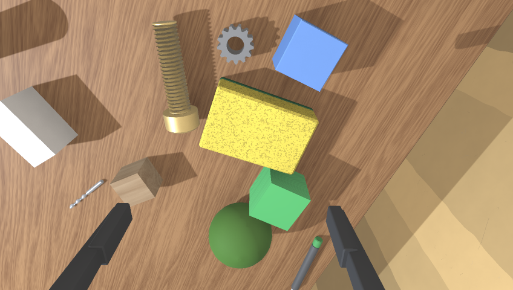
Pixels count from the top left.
the sponge at (258, 126) left-right relation to gripper = right
the block at (137, 182) ahead of fingertips along the gripper's axis (mm) = 133
the cube at (308, 53) alignment move from the gripper's centerline (mm) = 52 to the right; 52 up
wrist-cam TCP alignment to the bolt at (174, 80) (mm) = 55 to the left; 27 up
